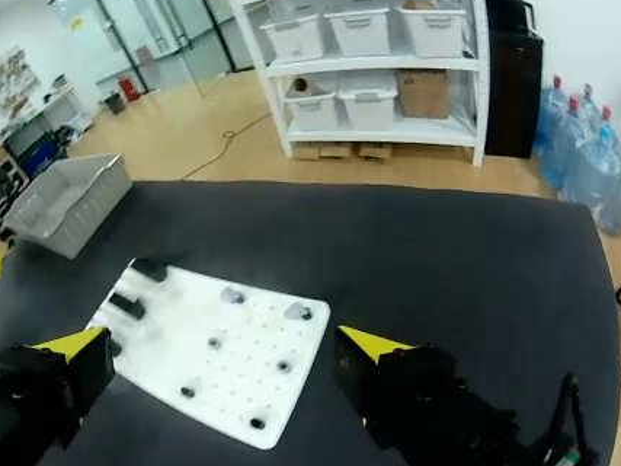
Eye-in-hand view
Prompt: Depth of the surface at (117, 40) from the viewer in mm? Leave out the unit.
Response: 3026

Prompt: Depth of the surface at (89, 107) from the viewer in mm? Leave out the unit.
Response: 3546

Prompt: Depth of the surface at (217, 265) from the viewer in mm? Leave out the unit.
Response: 380

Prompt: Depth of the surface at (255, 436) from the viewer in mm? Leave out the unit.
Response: 230

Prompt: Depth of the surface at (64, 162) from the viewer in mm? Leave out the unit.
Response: 600

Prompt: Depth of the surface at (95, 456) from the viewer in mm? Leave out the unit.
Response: 211

